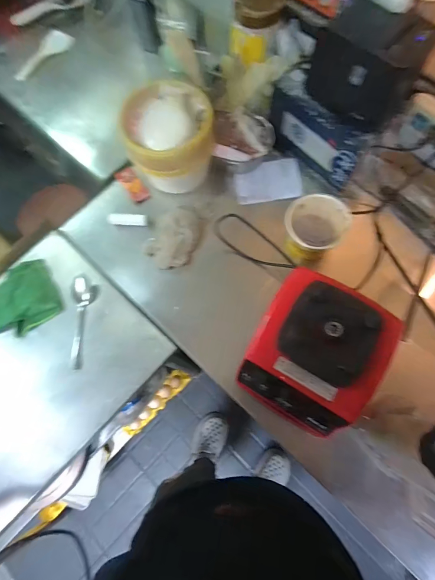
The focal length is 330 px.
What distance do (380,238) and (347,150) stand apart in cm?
19.2

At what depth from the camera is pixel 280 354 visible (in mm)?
486

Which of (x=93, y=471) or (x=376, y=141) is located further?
(x=93, y=471)

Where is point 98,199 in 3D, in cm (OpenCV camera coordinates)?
(-27.2, -20.6, 76.7)

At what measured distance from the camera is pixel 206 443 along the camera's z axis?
4.173 feet

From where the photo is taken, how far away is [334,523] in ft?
3.803

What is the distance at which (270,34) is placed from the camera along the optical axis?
2.282 ft

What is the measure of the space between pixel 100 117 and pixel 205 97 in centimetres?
40.9

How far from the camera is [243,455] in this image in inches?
51.64

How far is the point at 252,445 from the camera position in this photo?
131.7 cm

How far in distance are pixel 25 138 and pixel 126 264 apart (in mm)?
1240

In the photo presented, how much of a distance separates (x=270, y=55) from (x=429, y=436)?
76.3 centimetres

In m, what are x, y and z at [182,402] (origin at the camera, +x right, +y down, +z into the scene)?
(-0.142, 0.461, 1.337)

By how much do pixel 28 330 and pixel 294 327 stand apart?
0.543m

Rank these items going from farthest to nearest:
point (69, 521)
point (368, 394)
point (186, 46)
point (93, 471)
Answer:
point (69, 521)
point (93, 471)
point (186, 46)
point (368, 394)

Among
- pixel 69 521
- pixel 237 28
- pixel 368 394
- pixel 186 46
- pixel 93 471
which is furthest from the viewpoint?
pixel 69 521

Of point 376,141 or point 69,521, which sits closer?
point 376,141

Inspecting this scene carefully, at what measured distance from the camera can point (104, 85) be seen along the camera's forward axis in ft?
2.977

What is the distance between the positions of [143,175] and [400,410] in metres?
0.694

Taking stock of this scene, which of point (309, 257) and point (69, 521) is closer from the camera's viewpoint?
point (309, 257)

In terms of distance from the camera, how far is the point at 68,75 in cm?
89.2

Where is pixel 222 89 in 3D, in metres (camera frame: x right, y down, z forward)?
(0.010, -0.430, 0.723)

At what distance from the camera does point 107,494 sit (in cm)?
126.0
